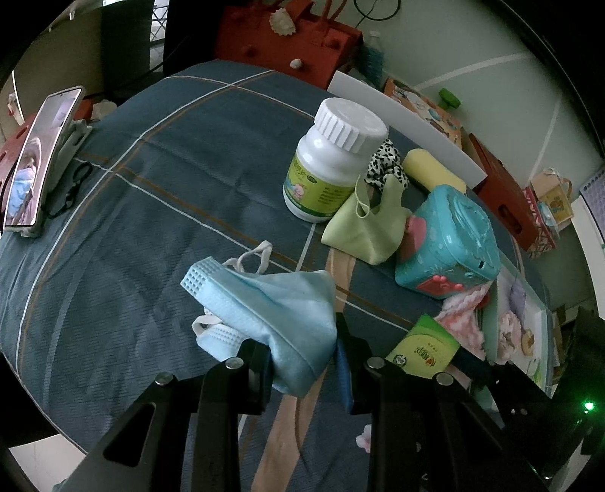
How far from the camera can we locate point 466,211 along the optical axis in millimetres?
156

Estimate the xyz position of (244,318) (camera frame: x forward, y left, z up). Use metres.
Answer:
(0.097, 0.025, -0.025)

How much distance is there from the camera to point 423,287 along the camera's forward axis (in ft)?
0.638

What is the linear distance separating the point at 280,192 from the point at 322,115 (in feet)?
0.295

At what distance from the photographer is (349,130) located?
12.3cm

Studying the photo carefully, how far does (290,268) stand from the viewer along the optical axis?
18.0 cm

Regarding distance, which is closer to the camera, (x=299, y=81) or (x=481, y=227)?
(x=481, y=227)

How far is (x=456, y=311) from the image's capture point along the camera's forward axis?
0.613 ft

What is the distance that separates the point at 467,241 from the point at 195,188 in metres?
0.225

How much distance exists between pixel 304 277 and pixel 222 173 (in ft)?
0.459

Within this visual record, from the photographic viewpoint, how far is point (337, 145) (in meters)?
0.135

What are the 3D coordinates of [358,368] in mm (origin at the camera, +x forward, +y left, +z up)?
(77, -21, -39)

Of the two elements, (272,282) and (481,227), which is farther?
(481,227)

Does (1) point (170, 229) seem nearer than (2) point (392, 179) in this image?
Yes

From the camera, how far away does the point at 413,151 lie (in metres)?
0.277

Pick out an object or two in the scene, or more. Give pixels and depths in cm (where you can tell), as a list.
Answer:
- light blue face mask (272, 306): 10.2 cm
- yellow sponge (431, 170): 26.4 cm
- phone (42, 159)

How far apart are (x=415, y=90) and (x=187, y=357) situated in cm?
83.1

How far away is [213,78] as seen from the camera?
0.858 feet
